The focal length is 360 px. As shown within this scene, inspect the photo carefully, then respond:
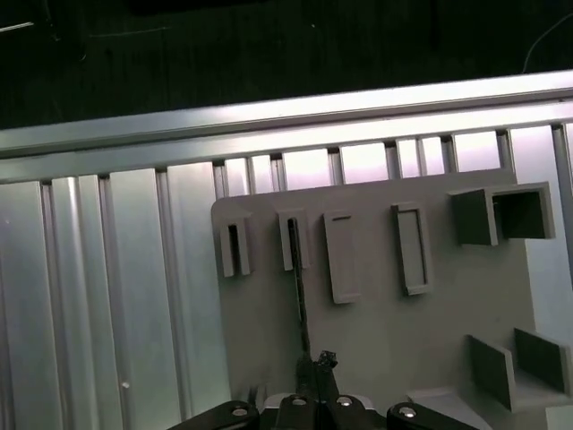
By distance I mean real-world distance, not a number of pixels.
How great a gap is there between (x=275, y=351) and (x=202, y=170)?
13.0 centimetres

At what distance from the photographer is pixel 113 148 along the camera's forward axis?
244mm

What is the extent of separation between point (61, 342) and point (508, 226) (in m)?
0.31

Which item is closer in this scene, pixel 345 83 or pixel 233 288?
pixel 233 288

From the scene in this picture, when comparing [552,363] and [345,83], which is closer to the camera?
[552,363]

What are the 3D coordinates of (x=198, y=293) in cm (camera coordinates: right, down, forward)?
(-5.8, 4.9, 23.8)

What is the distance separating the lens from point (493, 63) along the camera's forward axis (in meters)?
1.06

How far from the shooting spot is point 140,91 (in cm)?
105.0

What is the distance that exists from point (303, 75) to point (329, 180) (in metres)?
0.90

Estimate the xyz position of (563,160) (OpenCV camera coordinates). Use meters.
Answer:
(0.197, -0.042, 0.248)

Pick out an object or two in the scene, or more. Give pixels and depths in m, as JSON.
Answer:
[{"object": "ram", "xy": [296, 278], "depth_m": 0.218}, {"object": "holder", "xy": [404, 340], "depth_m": 0.235}]

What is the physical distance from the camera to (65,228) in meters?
0.24

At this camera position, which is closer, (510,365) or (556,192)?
(510,365)

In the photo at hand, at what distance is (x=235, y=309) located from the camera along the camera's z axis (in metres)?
0.23

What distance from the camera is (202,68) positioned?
1.05 m

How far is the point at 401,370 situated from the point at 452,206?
0.377ft

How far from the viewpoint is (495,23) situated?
1.06 m

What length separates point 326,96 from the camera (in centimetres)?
24.3
